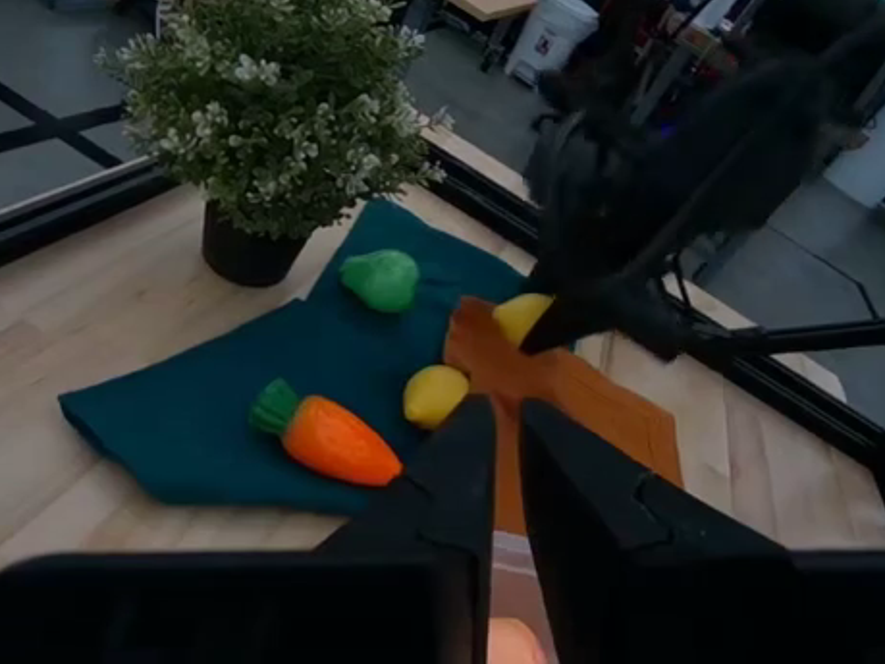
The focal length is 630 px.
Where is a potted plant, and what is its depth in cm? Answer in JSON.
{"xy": [280, 122], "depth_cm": 33.3}
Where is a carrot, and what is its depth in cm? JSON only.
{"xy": [332, 442], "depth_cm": 34.4}
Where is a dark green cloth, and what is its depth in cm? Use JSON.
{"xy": [160, 419], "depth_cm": 33.1}
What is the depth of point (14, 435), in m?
0.303
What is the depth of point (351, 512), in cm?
34.9
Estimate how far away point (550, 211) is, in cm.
37.1
